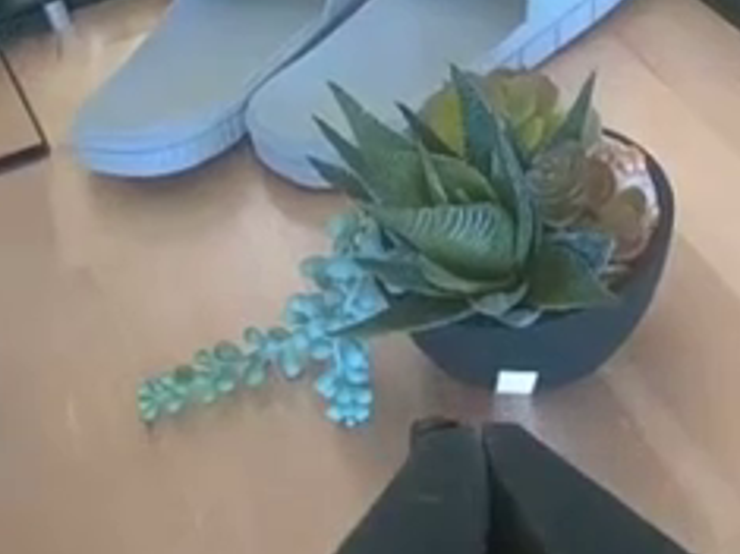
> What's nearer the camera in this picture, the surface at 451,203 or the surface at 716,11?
surface at 451,203
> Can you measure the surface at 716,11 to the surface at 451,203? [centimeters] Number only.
28.5
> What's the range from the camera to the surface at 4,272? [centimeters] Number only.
47.0
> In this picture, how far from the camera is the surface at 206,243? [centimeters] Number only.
45.6
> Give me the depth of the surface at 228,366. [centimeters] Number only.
39.5
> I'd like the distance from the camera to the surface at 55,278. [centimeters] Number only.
45.9
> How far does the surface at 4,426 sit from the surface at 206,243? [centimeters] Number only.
11.5
